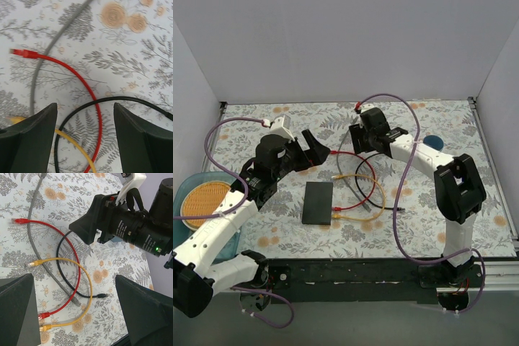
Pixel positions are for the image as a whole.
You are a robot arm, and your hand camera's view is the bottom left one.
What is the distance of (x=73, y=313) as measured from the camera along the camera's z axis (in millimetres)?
410

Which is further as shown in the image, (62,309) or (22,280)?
(62,309)

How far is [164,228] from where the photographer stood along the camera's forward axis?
23.1 centimetres

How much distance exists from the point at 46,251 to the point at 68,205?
7.34 inches

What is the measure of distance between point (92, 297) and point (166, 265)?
0.26 metres

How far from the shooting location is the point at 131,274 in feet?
2.09

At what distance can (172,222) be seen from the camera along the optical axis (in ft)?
0.71

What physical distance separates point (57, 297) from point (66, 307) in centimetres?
4.1

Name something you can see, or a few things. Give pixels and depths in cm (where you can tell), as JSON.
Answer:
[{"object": "grey cable", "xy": [32, 241]}, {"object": "thin black cable", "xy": [58, 253]}, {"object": "loose red plug", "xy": [16, 220], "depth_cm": 33.8}]

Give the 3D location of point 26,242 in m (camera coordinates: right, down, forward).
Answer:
(-0.157, -0.044, 0.360)

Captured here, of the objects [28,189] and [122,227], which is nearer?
[122,227]

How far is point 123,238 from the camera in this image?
27.9 cm

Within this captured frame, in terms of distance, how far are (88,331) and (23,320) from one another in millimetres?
360

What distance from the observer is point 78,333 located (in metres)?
0.41

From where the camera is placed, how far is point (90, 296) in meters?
0.46

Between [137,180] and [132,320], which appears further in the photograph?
[137,180]

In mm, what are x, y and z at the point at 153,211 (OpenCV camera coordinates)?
(103, -73, 225)

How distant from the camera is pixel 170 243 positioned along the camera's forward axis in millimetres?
241
